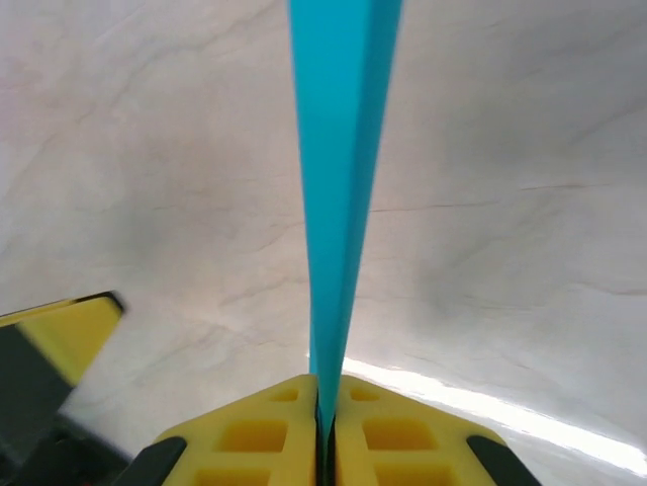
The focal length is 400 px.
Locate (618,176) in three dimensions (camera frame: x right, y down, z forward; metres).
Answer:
(0.134, -0.030, 0.176)

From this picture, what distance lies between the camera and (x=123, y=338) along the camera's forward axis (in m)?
0.355

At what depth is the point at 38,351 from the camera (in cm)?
16.8

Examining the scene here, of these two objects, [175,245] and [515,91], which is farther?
[175,245]

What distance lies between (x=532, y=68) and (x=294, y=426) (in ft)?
0.652

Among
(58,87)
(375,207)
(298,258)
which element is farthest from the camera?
(58,87)

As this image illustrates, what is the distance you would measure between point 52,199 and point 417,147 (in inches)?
14.48

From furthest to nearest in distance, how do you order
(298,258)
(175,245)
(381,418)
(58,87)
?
(58,87) > (175,245) > (298,258) > (381,418)

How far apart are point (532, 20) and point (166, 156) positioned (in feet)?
0.846

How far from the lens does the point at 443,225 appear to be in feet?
0.703

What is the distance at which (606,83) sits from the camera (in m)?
0.175

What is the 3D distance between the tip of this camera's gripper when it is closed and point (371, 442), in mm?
24

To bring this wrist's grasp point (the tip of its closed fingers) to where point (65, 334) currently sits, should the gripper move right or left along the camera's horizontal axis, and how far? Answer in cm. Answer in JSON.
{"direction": "left", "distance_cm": 11.6}

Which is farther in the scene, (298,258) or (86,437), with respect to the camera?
(86,437)

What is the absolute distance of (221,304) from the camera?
29.5 centimetres

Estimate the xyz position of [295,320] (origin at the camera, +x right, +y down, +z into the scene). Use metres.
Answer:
(-0.015, 0.050, 0.265)

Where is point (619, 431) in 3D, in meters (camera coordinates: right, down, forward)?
(0.139, 0.087, 0.182)

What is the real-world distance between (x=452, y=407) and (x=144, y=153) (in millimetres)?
293

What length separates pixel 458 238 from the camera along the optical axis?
0.692 feet

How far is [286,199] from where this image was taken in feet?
0.861

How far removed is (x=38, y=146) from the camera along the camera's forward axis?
0.401m

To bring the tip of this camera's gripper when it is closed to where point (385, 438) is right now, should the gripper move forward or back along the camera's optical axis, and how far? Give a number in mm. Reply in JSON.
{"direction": "back", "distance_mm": 22}

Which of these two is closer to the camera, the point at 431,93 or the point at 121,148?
the point at 431,93

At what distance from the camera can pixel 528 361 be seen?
199 mm

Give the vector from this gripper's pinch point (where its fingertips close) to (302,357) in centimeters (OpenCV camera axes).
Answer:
(-1.2, 4.0, 17.1)

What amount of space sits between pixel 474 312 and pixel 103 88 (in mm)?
348

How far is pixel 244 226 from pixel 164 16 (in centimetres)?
17.7
